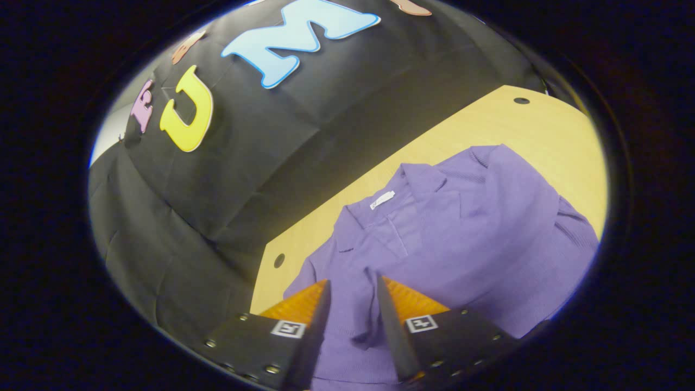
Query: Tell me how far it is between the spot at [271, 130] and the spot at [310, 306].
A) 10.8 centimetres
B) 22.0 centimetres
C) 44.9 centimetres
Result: C
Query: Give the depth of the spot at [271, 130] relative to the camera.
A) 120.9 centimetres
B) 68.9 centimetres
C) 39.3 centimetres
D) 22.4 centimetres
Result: C
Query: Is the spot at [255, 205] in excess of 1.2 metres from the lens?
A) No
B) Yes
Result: A
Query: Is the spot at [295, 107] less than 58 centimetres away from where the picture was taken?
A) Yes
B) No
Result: A
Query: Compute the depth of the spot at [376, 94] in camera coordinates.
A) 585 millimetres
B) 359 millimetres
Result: B
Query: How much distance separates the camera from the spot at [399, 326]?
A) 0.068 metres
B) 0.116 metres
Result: A
